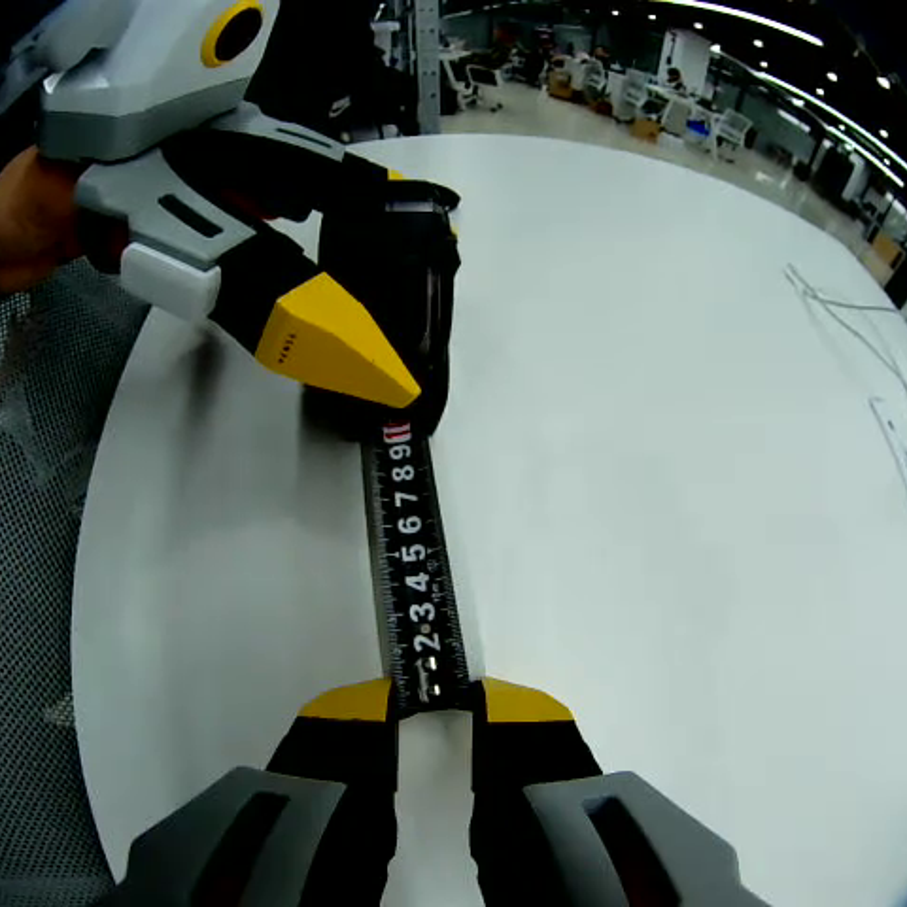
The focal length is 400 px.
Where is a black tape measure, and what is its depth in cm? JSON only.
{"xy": [409, 558], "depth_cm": 12.0}
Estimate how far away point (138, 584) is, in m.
0.136
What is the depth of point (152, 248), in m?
0.071
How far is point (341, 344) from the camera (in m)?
0.103
